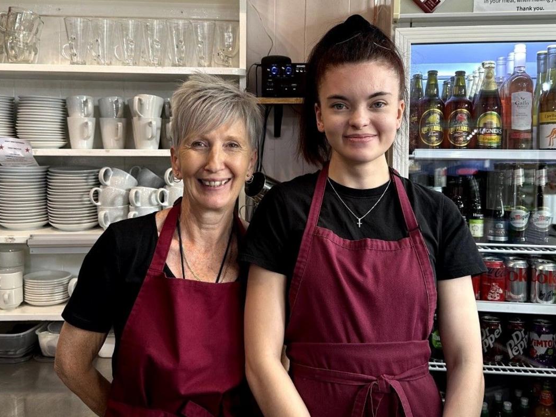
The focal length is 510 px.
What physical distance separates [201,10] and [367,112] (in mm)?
1557

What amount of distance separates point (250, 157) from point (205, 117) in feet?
0.51

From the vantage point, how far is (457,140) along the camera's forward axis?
1983mm

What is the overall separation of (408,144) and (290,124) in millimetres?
760

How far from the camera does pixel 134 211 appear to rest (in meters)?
2.06

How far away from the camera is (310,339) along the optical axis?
1.07 m

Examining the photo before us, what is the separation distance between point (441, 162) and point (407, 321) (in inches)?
45.3

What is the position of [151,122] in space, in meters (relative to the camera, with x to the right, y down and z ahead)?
(-0.51, -0.34, 2.05)

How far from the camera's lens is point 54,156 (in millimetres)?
2247

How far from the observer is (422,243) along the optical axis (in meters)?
1.08

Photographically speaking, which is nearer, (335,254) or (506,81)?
(335,254)

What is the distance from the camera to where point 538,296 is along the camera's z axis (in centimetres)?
197

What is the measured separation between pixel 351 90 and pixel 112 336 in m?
1.68

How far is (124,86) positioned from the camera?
7.60 ft

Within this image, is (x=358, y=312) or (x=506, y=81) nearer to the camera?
(x=358, y=312)

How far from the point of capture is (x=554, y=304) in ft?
6.25

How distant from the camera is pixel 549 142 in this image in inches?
75.0

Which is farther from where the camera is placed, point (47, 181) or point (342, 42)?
point (47, 181)

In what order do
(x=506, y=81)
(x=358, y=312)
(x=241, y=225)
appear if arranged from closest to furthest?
(x=358, y=312), (x=241, y=225), (x=506, y=81)

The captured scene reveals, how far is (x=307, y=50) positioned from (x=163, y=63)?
2.35ft

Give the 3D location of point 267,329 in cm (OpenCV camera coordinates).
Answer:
(-2, 25, 105)

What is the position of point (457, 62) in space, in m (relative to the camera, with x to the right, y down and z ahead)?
(0.73, -0.59, 2.04)

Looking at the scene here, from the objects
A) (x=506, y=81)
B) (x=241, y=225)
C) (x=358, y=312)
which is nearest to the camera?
(x=358, y=312)
